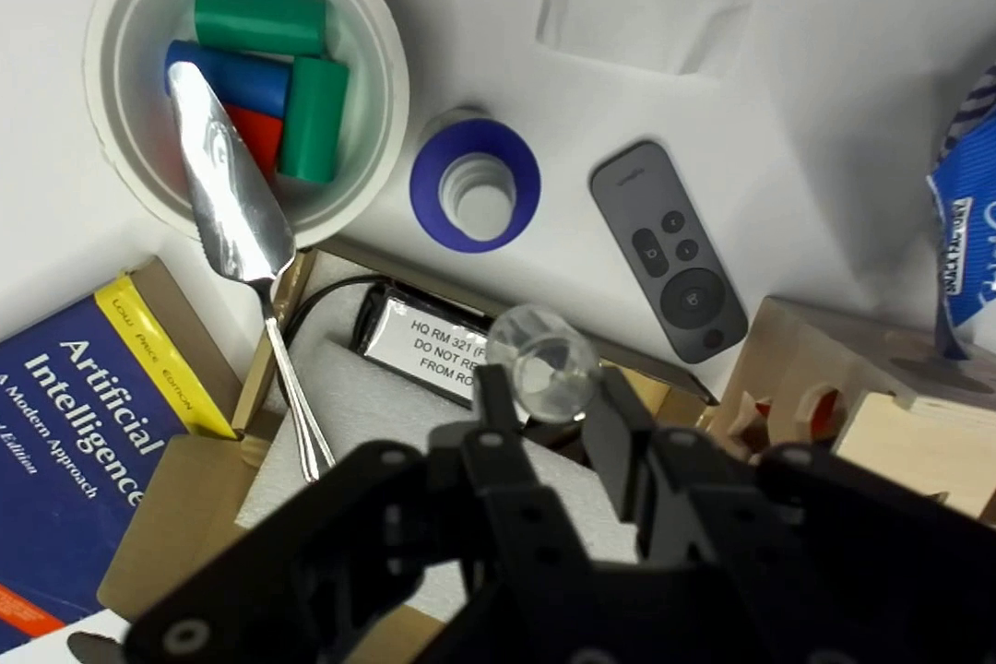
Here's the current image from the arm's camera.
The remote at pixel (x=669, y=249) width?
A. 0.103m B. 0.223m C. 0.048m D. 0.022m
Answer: C
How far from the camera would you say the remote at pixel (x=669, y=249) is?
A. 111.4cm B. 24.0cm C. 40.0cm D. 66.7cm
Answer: C
